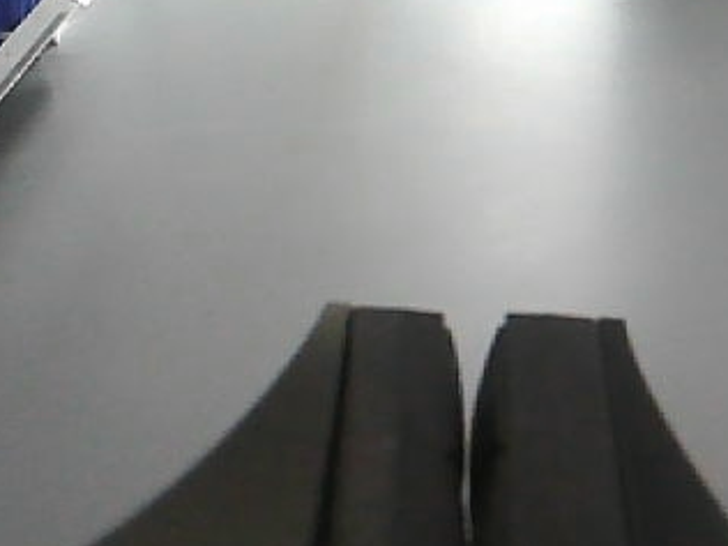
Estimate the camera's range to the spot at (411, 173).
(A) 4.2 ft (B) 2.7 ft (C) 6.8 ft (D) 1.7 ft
(C)
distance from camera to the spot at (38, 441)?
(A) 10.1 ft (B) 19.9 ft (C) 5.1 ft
(C)
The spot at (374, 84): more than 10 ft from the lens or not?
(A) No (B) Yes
(A)
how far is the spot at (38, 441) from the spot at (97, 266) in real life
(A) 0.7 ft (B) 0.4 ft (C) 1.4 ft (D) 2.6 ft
(C)
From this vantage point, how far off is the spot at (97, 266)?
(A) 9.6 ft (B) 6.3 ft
(B)
